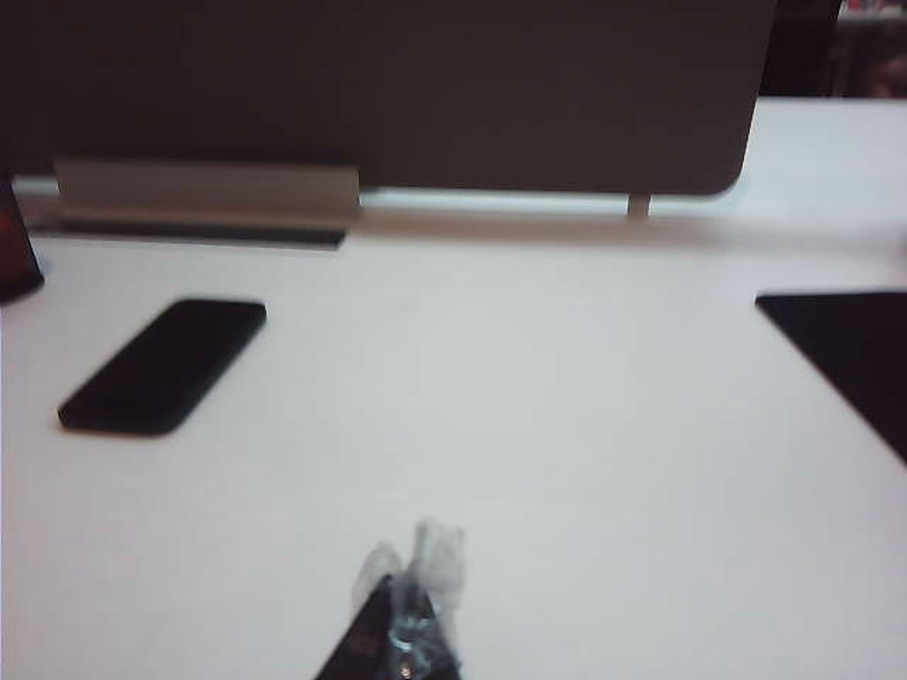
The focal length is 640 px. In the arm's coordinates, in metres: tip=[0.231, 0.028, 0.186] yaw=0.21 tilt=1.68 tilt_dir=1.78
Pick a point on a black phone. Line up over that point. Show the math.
Black phone: pixel (162, 364)
Going straight down, the gripper lands: below the picture
Offset right in the picture ≈ -0.211 m
Offset up in the picture ≈ 0.326 m
Picture right, in the arm's axes = (cos(yaw), sin(yaw)) = (cos(0.21), sin(0.21)) = (0.978, 0.208)
Picture up, in the arm's axes = (-sin(yaw), cos(yaw)) = (-0.208, 0.978)
Move = offset right × picture right + offset up × picture up = -0.211 × (0.978, 0.208) + 0.326 × (-0.208, 0.978) = (-0.274, 0.275) m
New position = tip + move = (0.231, 0.028) + (-0.274, 0.275) = (-0.043, 0.303) m
Distance to move = √((-0.274)² + 0.275²) = 0.388 m
Lined up before moving (within 0.02 m)? 0.388 ≥ 0.02, so no
